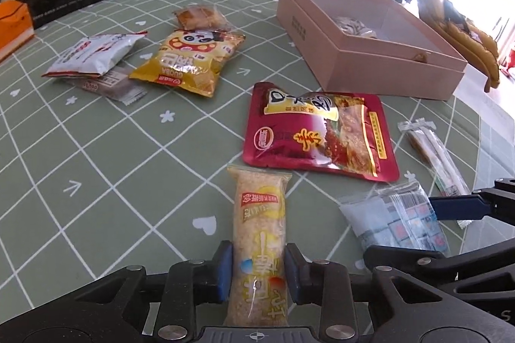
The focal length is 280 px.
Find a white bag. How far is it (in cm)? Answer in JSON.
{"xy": [91, 56], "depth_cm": 23.9}
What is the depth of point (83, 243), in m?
0.159
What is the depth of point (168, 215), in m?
0.180
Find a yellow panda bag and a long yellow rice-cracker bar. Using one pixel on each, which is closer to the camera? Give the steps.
Yellow panda bag: pixel (187, 63), depth ≈ 24.0 cm
Long yellow rice-cracker bar: pixel (259, 211), depth ≈ 14.4 cm
Comparison: 14.4 < 24.0
Answer: long yellow rice-cracker bar
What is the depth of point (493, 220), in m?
0.207
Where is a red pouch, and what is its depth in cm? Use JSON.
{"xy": [315, 128], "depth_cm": 21.8}
